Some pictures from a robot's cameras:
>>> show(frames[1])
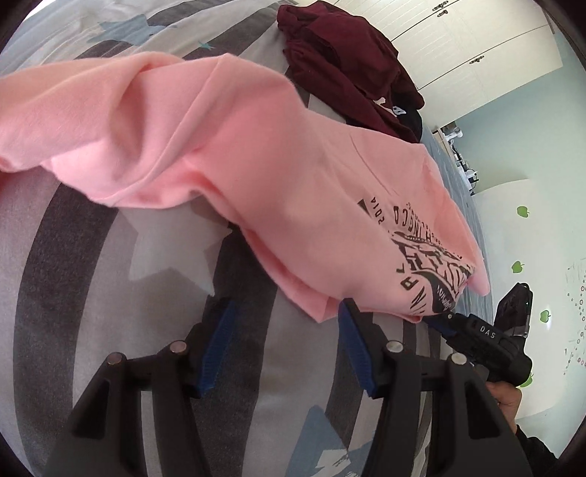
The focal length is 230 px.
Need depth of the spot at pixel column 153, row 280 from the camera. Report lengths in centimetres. 10.1 centimeters
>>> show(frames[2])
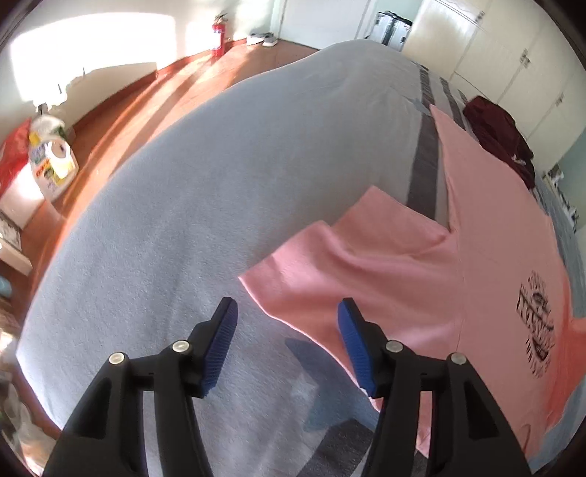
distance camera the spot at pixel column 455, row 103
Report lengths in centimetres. 51.4 centimeters
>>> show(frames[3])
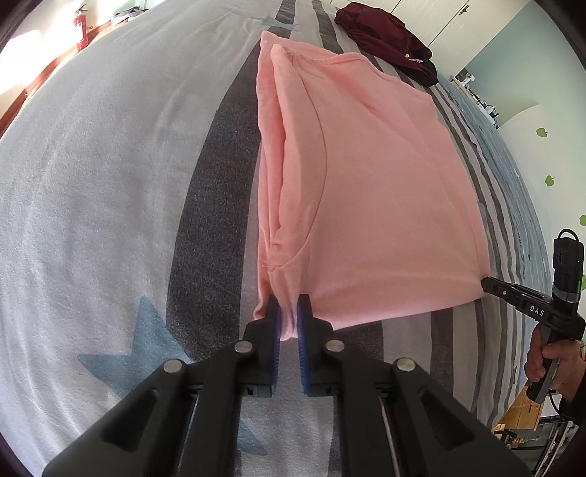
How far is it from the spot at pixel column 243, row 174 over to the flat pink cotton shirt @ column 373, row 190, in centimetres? 10.1 centimeters
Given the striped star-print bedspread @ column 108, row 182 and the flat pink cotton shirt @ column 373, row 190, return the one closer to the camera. the striped star-print bedspread
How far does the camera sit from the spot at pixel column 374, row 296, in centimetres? 14.1 centimeters
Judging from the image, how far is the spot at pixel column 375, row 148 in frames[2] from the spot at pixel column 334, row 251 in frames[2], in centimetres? 16.5 centimeters
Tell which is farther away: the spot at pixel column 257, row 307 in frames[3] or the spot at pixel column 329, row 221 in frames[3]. the spot at pixel column 329, row 221 in frames[3]
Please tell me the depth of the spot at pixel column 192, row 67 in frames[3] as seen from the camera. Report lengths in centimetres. 17.4 centimeters
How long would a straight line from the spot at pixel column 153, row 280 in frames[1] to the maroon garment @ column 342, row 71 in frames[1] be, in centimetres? 35.4 centimeters
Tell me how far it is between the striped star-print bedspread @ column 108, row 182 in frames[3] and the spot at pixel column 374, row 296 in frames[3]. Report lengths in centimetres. 19.2 centimeters
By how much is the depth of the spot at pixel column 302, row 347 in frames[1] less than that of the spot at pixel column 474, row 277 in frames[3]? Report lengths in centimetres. 4.9 centimeters
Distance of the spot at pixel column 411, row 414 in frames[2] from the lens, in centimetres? 4.3 centimeters
